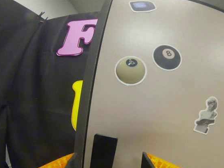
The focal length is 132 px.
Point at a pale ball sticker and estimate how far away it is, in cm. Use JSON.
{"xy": [130, 70], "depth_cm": 18.0}
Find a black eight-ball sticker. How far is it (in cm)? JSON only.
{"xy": [167, 57], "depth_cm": 17.2}
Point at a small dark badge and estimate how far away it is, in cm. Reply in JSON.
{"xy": [142, 5], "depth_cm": 18.4}
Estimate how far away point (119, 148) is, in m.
0.176
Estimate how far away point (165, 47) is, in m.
0.173
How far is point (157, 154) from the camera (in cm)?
16.8
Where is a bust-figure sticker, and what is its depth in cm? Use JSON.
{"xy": [206, 115], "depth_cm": 15.8}
